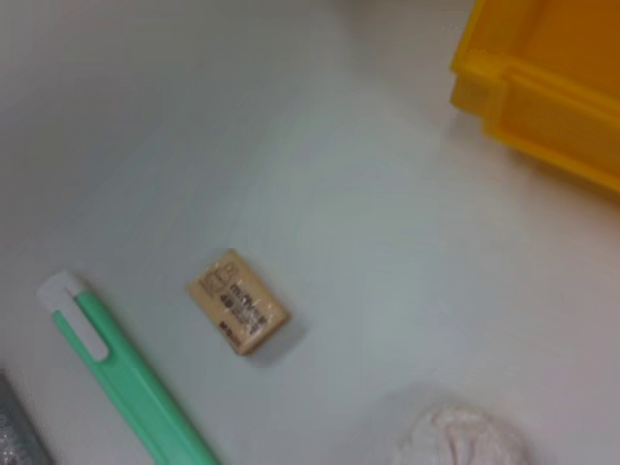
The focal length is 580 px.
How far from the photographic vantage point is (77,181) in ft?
0.749

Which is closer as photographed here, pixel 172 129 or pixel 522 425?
pixel 522 425

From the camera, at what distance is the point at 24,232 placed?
0.224 m

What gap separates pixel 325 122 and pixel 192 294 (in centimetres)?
8.3

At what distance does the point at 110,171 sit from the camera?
0.749ft

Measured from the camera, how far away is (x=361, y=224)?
0.216 m

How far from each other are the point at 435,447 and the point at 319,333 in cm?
5.3

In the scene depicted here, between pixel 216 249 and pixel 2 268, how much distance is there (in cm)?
8.1

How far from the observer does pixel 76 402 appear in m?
0.208

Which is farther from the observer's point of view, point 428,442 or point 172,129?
point 172,129

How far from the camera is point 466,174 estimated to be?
8.55 inches

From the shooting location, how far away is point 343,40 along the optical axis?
235mm

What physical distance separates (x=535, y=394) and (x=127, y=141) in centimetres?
17.5

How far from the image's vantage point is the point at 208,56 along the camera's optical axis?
0.780ft

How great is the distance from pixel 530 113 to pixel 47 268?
17.6 centimetres

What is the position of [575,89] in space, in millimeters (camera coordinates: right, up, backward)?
(70, 39, -160)

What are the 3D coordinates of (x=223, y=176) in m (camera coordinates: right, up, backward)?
(-0.036, 0.022, -0.225)

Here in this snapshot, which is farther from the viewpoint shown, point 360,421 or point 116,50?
point 116,50

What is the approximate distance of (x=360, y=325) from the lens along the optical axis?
0.207 m

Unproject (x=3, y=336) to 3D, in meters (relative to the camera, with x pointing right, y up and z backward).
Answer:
(-0.114, -0.037, -0.215)
